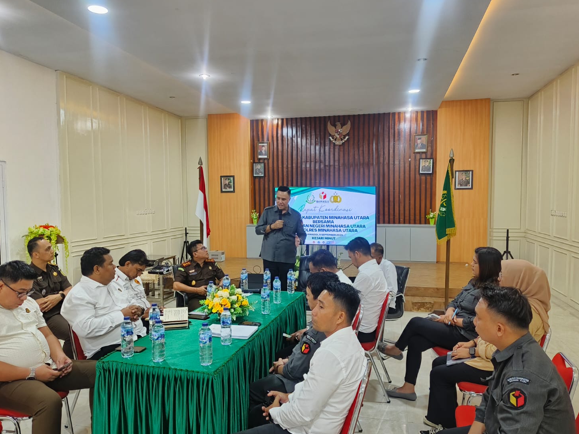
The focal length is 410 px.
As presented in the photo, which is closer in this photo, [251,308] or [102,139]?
[251,308]

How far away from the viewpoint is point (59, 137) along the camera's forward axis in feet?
19.1

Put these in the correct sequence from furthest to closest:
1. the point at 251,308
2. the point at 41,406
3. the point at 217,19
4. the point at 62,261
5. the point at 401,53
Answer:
1. the point at 62,261
2. the point at 401,53
3. the point at 217,19
4. the point at 251,308
5. the point at 41,406

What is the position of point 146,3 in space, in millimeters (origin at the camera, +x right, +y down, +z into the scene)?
(-1253, -1868, 3600)

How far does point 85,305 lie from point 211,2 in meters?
2.72

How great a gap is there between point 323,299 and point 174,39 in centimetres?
364

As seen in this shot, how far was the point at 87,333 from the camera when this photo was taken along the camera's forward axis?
110 inches

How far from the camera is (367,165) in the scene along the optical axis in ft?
28.8

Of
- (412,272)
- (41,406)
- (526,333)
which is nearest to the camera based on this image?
(526,333)

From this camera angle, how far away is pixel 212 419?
2065 millimetres

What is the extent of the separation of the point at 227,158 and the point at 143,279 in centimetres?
378

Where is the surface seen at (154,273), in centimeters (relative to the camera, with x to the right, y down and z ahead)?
(-204, 86, 612)

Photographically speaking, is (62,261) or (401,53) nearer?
(401,53)

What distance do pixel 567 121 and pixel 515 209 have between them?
2.36 meters

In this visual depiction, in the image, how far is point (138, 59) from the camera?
546 cm

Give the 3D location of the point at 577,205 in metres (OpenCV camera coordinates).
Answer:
(4.07, -0.17, 5.81)

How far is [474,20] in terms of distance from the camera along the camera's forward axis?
400 cm

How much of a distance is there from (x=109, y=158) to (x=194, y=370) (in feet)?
18.7

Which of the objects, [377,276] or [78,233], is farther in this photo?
[78,233]

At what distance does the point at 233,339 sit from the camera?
257 centimetres

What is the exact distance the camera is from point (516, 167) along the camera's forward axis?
318 inches

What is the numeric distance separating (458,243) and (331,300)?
7.12 m

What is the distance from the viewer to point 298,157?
29.7 feet
